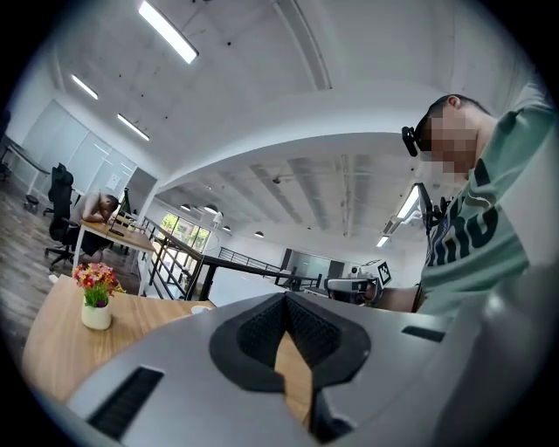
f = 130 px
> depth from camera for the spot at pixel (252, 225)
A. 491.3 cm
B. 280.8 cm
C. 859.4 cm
C
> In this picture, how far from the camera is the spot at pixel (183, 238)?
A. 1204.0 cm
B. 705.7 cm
B
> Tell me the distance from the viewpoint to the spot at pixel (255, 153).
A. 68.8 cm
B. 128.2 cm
B
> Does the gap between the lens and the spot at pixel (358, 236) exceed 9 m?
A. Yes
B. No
B
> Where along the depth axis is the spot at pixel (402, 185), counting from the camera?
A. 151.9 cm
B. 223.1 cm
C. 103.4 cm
B
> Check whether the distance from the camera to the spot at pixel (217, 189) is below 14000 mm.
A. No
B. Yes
B
